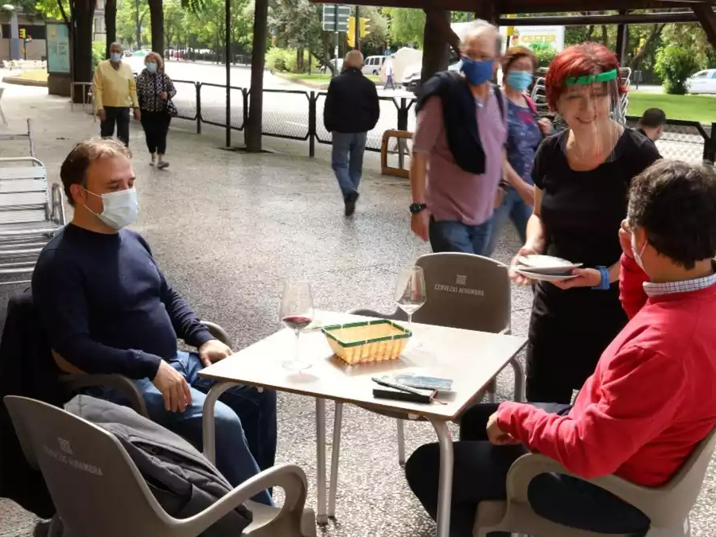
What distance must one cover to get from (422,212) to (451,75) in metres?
0.69

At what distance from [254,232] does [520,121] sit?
4222mm

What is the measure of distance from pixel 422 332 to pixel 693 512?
1409mm

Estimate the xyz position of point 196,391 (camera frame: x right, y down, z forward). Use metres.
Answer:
(-0.57, 0.44, 3.33)

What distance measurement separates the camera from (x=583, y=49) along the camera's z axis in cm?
330

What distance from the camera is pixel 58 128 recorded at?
66.0 feet

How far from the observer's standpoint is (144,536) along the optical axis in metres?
2.16

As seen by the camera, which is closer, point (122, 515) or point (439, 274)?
point (122, 515)

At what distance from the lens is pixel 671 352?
2192 mm

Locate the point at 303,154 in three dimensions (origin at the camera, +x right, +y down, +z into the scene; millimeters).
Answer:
(-946, -1976, 16258)

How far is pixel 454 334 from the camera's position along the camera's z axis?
134 inches

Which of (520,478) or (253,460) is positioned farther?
(253,460)

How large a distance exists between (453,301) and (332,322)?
2.74 feet

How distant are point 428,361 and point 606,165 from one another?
3.21 ft

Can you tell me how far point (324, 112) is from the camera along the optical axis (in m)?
11.0

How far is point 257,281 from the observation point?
739 centimetres

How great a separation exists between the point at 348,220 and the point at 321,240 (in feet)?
3.67

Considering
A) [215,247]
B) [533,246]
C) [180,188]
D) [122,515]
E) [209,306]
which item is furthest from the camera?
[180,188]

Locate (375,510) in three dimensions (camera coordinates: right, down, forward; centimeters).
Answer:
(7, 97, 376)

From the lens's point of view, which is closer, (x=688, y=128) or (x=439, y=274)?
(x=439, y=274)

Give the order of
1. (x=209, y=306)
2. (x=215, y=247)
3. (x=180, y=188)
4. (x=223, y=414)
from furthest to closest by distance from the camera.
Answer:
(x=180, y=188) > (x=215, y=247) > (x=209, y=306) > (x=223, y=414)

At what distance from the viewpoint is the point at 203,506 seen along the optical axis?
89.6 inches

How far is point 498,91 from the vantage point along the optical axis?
187 inches
